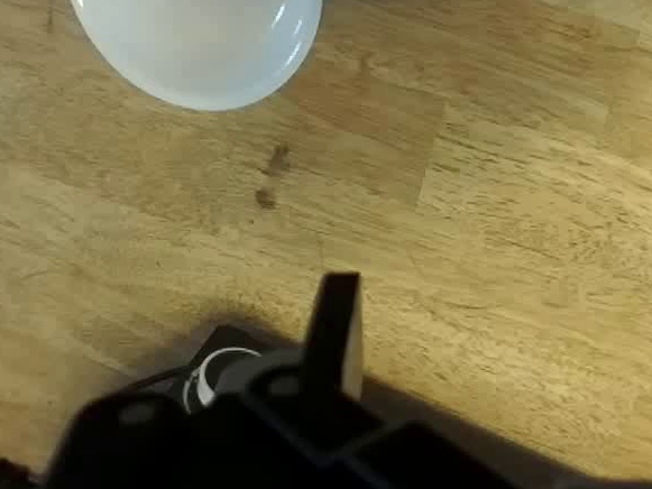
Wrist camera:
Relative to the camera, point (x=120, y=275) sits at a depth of 56 centimetres.
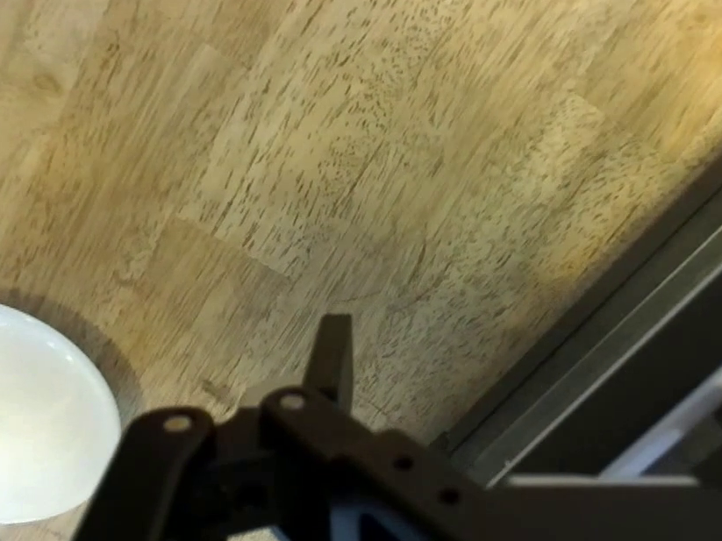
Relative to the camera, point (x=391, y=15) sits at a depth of 28 centimetres.
